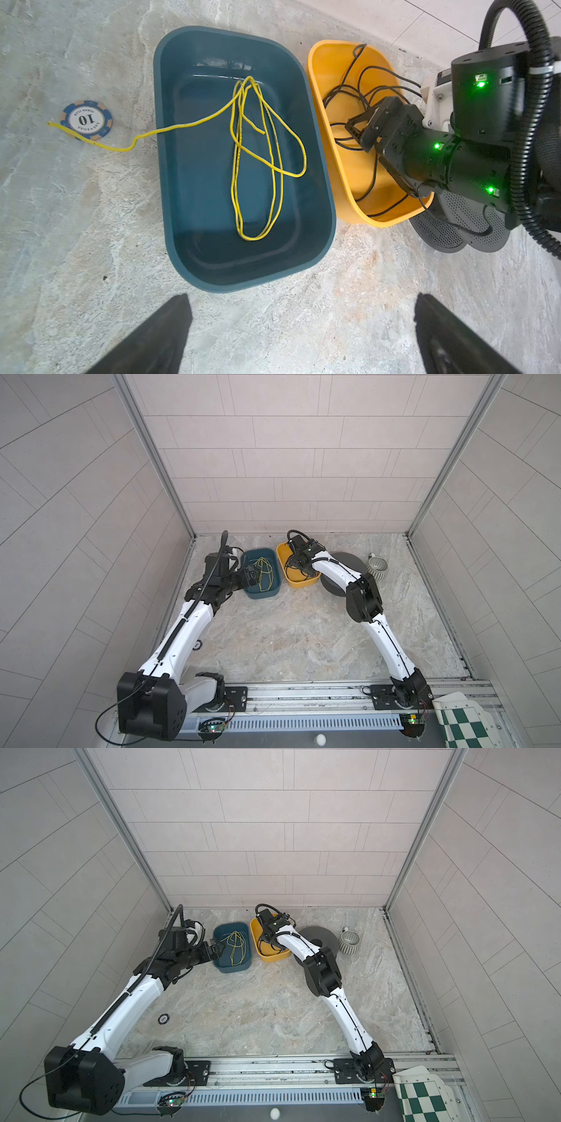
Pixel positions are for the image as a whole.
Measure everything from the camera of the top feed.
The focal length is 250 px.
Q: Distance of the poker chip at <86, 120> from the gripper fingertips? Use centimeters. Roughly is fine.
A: 28 cm
